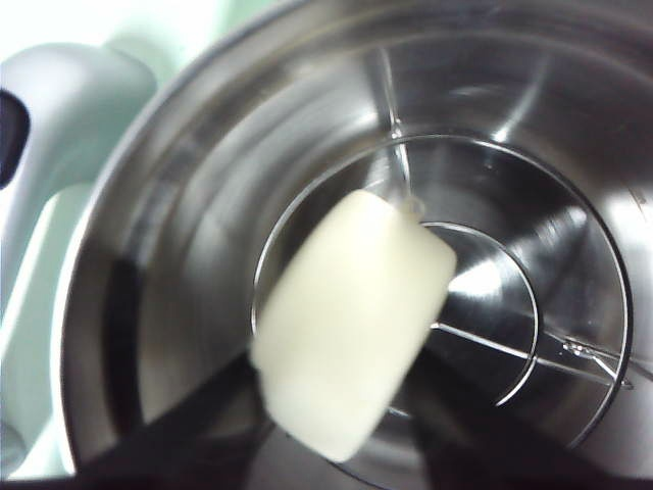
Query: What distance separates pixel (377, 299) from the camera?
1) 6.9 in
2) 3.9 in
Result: 2) 3.9 in
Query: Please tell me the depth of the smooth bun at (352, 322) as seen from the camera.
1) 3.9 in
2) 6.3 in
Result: 1) 3.9 in
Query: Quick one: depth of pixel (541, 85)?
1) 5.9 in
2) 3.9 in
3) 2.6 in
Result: 2) 3.9 in
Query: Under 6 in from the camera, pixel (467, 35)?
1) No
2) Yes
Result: 2) Yes
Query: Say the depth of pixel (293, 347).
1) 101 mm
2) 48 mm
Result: 1) 101 mm
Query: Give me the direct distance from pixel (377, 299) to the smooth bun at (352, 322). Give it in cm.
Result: 0.7 cm
